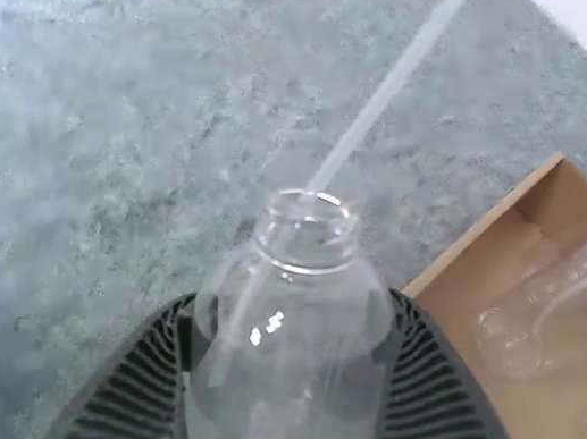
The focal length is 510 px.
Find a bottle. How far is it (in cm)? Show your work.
Location: (293, 344)
Opposite edges: (191, 334), (393, 334)
Span in pixels = 393 − 191 = 202 px
Physical span ≈ 4.3 cm
Depth = focal length × physical span ÷ span in pixels = 510 × 4.3 ÷ 202 = 10.9 cm
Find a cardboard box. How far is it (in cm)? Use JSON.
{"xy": [558, 210], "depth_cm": 29.7}
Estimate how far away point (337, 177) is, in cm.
29.9
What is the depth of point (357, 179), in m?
0.302
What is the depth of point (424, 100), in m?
0.355
